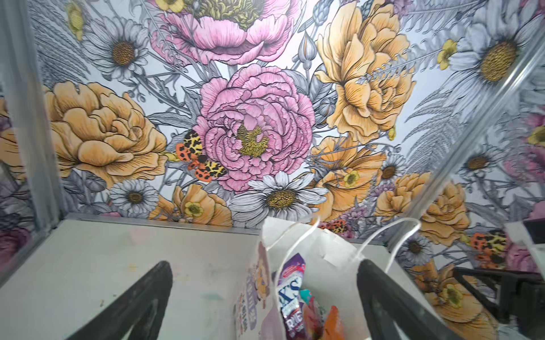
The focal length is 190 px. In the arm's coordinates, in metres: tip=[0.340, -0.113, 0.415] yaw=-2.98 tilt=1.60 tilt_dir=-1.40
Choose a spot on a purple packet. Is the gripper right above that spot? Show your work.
Purple packet: at (290, 281)
Spot straight below the gripper: below the image
Error right in the image ≈ 0.089 m
Error up in the image ≈ 0.124 m
Image right, in the arm's axes = (cos(yaw), sin(yaw)) = (cos(-2.98), sin(-2.98)) = (-0.987, -0.161)
Image up, in the arm's axes = (-sin(yaw), cos(yaw)) = (0.161, -0.987)
Move = error right × image right + error up × image up = 0.089 × (-0.987, -0.161) + 0.124 × (0.161, -0.987) = (-0.068, -0.137) m
New position = tip + move = (0.340, -0.113) + (-0.068, -0.137) = (0.272, -0.250) m
Length of the move = √((-0.068)² + (-0.137)²) = 0.153 m
Lined up (within 0.02 m)? 0.153 ≥ 0.02, so no
